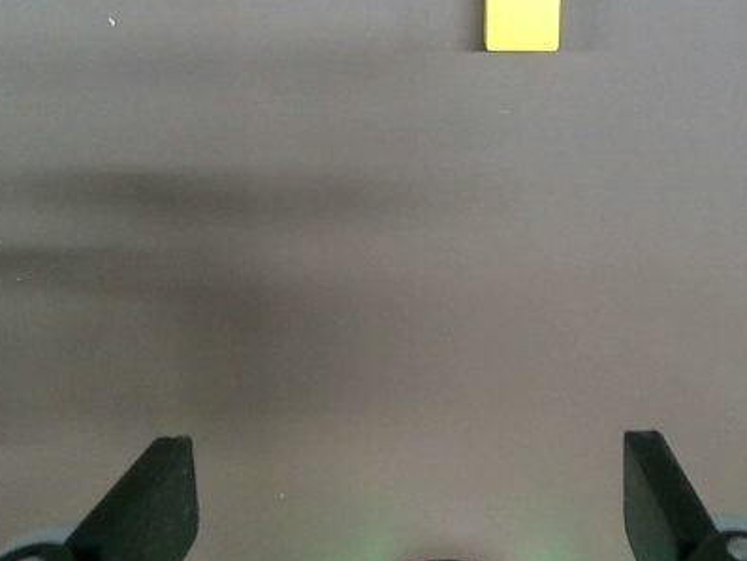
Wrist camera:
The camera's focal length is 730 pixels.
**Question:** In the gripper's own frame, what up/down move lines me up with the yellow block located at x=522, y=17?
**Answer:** Up by 5.2 inches

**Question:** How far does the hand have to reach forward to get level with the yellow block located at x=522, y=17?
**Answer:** 14.6 inches

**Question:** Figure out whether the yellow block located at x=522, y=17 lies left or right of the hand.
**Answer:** Right

